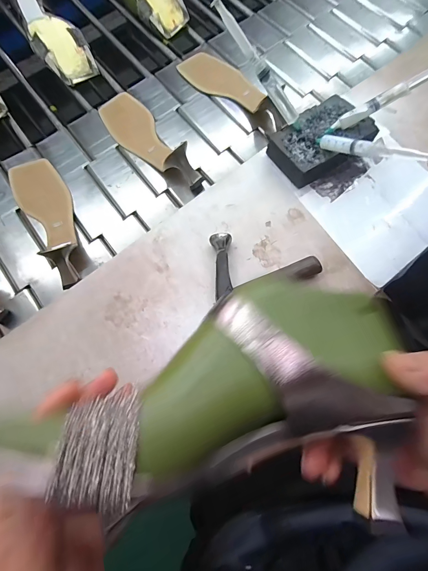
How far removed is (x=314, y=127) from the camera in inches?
16.30

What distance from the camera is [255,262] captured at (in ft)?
1.283

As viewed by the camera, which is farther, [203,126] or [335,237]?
[203,126]

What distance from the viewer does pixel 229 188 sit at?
42.4 cm

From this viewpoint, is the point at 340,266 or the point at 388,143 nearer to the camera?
the point at 340,266

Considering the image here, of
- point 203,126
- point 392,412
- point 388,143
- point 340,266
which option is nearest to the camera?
point 392,412

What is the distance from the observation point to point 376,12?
60.6 centimetres

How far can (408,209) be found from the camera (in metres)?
0.404

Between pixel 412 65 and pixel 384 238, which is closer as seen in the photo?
pixel 384 238

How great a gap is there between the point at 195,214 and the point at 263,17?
1.626 feet

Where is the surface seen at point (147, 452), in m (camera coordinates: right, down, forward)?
(-0.028, 0.071, 0.129)

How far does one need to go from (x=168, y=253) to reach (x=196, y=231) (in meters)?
0.047

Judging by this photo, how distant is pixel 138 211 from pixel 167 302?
18.0 centimetres

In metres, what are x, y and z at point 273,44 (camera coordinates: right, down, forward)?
(0.113, -0.462, 0.580)

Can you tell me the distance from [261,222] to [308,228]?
62 millimetres

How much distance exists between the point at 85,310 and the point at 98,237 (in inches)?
5.61

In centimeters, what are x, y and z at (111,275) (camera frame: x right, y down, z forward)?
(-13.2, -1.3, 39.0)

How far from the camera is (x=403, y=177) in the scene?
0.417m

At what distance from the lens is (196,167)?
501 millimetres

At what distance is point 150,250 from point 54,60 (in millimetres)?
428

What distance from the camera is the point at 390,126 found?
0.446 meters

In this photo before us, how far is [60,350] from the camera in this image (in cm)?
36.3

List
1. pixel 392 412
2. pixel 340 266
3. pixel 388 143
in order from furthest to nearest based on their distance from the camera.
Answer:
pixel 388 143
pixel 340 266
pixel 392 412
